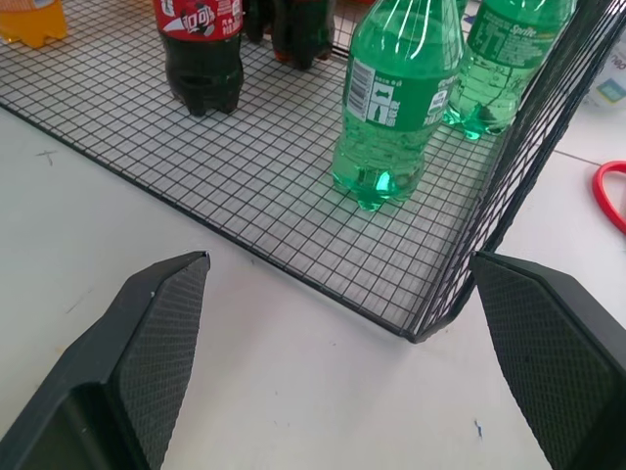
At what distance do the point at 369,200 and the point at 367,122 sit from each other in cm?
6.7

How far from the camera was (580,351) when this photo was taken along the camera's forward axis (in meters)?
0.062

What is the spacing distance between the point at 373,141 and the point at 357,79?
38 mm

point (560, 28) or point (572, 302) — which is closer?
point (572, 302)

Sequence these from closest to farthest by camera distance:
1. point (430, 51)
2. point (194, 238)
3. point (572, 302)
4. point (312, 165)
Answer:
point (572, 302) → point (430, 51) → point (194, 238) → point (312, 165)

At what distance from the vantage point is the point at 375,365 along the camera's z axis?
8.29 inches

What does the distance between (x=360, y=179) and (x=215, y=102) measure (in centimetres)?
14.3

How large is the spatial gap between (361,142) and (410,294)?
0.099 m

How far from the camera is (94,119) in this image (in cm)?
31.4

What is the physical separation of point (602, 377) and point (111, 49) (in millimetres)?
458

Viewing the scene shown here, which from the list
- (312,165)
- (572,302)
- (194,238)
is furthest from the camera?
(312,165)

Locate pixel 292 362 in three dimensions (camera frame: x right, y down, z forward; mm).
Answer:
(-8, 69, 207)

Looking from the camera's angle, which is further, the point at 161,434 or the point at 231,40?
the point at 231,40

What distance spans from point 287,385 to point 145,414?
146mm

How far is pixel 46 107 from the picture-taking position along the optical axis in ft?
1.039

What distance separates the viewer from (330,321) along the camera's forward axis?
0.224 m

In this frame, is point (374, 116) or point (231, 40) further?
point (231, 40)

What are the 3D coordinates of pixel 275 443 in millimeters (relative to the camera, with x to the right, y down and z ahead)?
(-16, 99, 181)

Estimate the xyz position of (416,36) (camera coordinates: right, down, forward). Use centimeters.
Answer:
(5.4, -9.9, 19.3)

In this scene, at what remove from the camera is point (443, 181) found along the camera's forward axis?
31.2cm

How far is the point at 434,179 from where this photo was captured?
31.3 cm

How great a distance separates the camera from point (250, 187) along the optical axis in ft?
0.935

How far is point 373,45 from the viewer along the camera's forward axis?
0.199m
